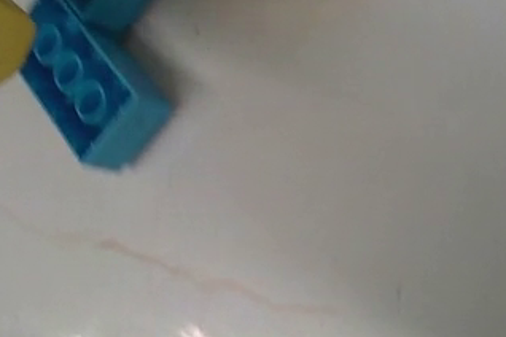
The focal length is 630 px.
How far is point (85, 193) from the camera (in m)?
0.241
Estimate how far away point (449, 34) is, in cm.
17.1
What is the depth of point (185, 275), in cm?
21.5
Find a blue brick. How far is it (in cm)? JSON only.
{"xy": [108, 108], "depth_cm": 20.8}
